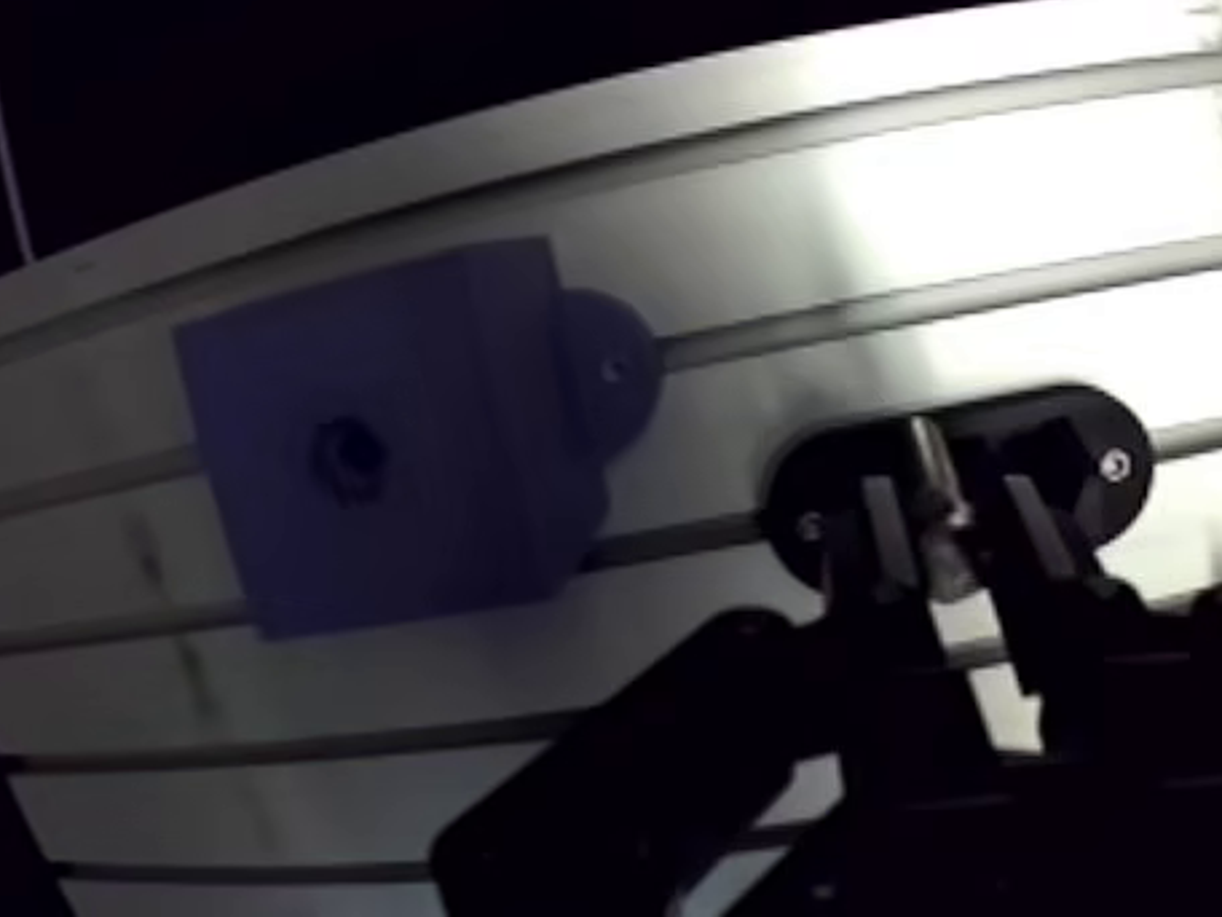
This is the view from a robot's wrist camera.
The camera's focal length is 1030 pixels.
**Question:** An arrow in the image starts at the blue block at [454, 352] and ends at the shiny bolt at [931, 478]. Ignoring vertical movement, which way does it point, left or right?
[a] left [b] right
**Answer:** b

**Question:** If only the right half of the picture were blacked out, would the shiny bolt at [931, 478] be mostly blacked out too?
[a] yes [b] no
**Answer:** a

